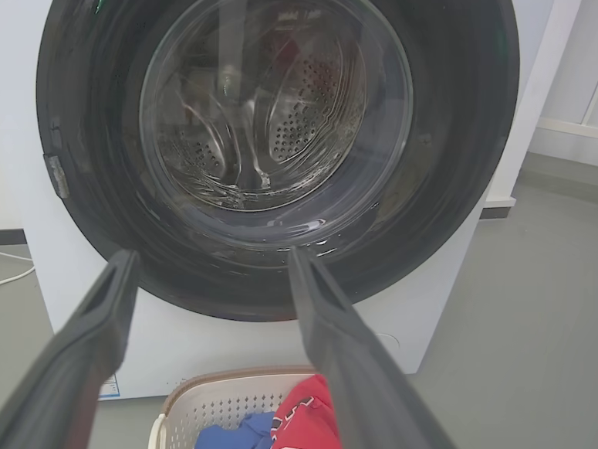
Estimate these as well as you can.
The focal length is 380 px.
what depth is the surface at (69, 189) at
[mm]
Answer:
366
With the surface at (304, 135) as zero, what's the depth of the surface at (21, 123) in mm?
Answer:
-139
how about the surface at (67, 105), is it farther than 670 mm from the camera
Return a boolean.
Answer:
false
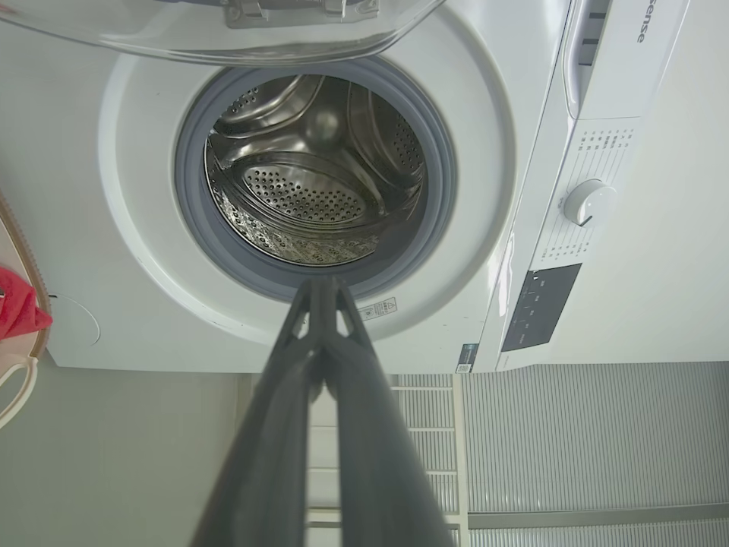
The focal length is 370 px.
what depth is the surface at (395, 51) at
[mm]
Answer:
375
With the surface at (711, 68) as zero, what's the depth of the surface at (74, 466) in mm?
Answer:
250
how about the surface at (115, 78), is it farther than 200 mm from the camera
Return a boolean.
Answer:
true
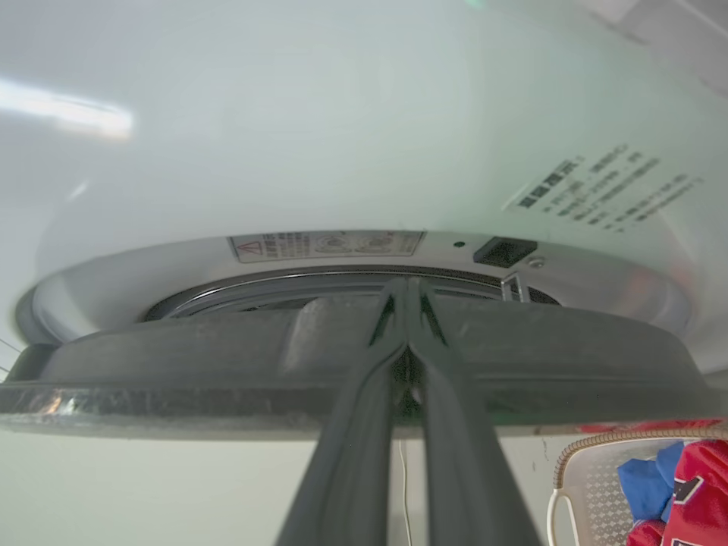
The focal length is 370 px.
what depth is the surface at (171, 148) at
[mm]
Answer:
92
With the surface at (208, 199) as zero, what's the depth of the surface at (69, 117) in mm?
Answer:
-26
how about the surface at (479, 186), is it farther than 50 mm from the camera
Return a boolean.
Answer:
true
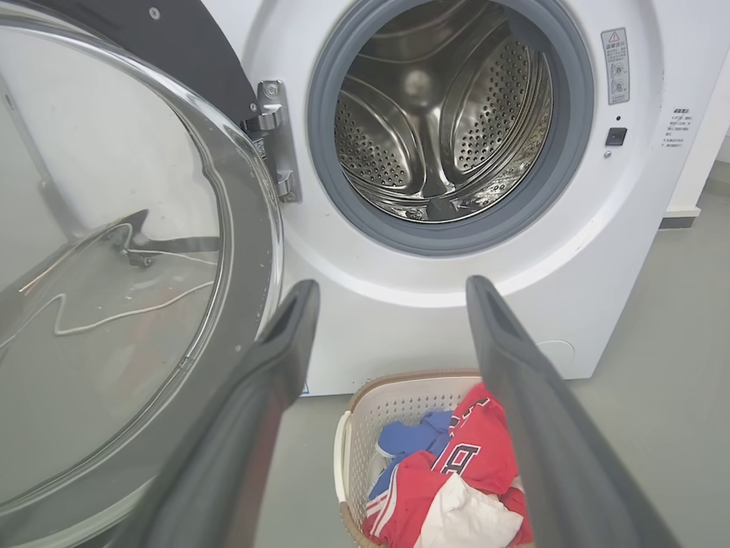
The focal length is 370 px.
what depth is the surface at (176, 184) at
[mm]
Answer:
301
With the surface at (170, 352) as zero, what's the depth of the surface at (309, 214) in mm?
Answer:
158
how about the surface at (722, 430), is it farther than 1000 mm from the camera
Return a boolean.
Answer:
false
